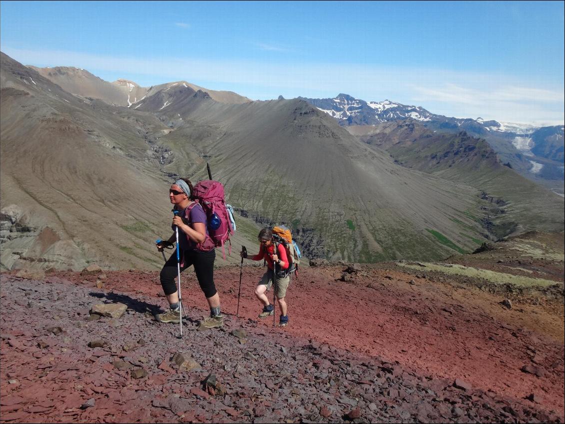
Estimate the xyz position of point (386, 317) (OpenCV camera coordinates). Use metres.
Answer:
(3.59, 3.64, 12.23)

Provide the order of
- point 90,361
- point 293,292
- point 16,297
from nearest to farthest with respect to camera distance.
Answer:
1. point 90,361
2. point 16,297
3. point 293,292

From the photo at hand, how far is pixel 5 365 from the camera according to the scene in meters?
6.13

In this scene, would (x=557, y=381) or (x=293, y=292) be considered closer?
(x=557, y=381)

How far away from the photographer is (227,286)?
14044 millimetres

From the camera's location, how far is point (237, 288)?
45.7 ft

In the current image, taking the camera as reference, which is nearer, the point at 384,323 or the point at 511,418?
the point at 511,418

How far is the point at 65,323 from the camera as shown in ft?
25.9

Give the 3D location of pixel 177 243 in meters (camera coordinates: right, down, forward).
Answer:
(-2.41, 0.73, 8.14)

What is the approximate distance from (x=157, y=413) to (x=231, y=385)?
1.37 meters

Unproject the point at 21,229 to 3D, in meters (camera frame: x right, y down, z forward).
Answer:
(-48.01, 3.17, 65.09)

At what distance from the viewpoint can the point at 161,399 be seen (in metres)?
5.54

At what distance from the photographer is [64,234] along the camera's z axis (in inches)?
2555

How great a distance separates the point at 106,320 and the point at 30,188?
85.9 meters

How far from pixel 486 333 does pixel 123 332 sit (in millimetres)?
11257

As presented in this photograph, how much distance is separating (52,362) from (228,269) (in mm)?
11288

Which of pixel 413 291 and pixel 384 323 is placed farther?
pixel 413 291

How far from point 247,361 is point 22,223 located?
7544 centimetres

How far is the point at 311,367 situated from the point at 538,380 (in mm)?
6935

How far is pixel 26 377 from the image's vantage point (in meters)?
5.86

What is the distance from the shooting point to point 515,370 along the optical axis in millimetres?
10025

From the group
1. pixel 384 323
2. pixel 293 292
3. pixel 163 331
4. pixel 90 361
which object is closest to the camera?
pixel 90 361

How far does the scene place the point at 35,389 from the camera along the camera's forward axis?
18.2ft
